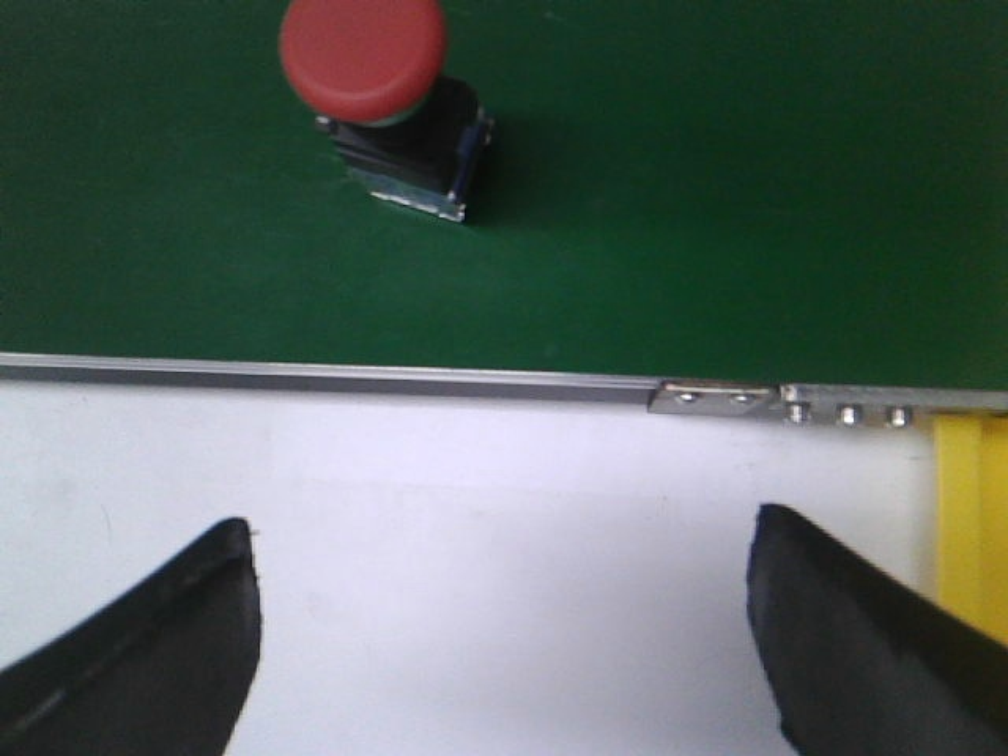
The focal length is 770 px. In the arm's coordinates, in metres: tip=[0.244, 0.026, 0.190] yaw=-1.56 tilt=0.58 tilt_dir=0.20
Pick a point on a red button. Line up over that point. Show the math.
Red button: at (363, 59)
Going straight down, the gripper lands at: (575, 544)
Error right in the picture ≈ -0.032 m
Error up in the picture ≈ 0.102 m
Picture right, in the arm's axes = (cos(yaw), sin(yaw)) = (cos(-1.56), sin(-1.56)) = (0.011, -1.000)
Picture up, in the arm's axes = (-sin(yaw), cos(yaw)) = (1.000, 0.011)
Move = error right * picture right + error up * picture up = -0.032 * (0.011, -1.000) + 0.102 * (1.000, 0.011) = (0.102, 0.033) m
Target = tip + move = (0.244, 0.026) + (0.102, 0.033) = (0.346, 0.059) m
Length of the move = sqrt(0.102^2 + 0.033^2) = 0.107 m
Lined up before moving (within 0.02 m)? 0.107 >= 0.02, so no
